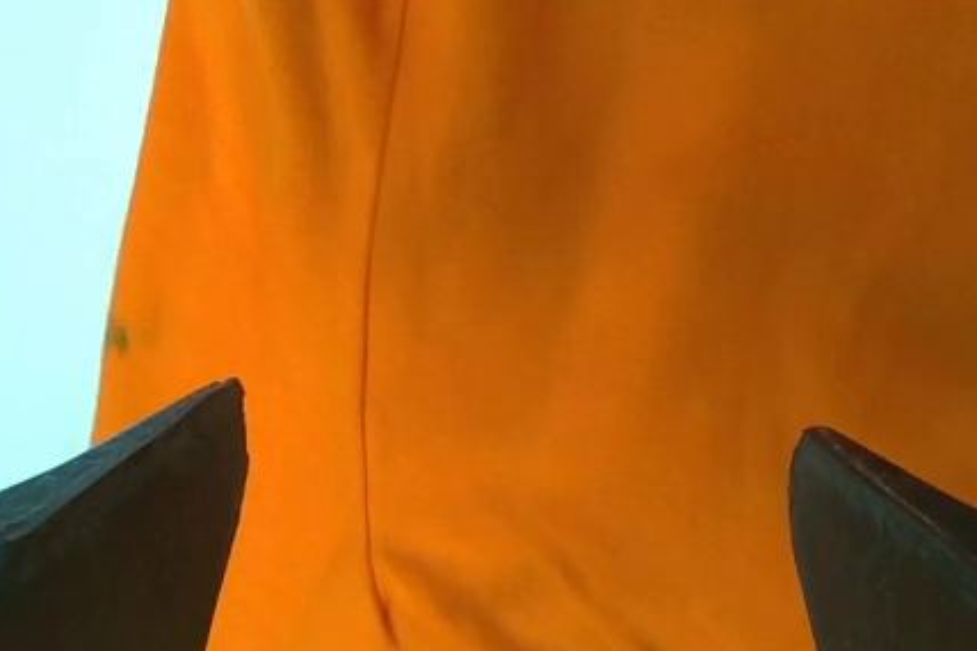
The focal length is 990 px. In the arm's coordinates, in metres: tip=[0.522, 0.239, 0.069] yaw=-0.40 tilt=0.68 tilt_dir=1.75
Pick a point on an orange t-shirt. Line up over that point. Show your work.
Orange t-shirt: at (900, 106)
Spot straight below the gripper: (602, 349)
Error right in the image ≈ 0.048 m
Error up in the image ≈ 0.048 m
Image right, in the arm's axes = (cos(yaw), sin(yaw)) = (cos(-0.40), sin(-0.40)) = (0.921, -0.389)
Image up, in the arm's axes = (-sin(yaw), cos(yaw)) = (0.389, 0.921)
Move = error right · image right + error up · image up = 0.048 · (0.921, -0.389) + 0.048 · (0.389, 0.921) = (0.063, 0.026) m
Target = tip + move = (0.522, 0.239) + (0.063, 0.026) = (0.585, 0.265) m
Distance to move = √(0.063² + 0.026²) = 0.068 m
Lined up before the move (within 0.02 m)? 0.068 ≥ 0.02, so no
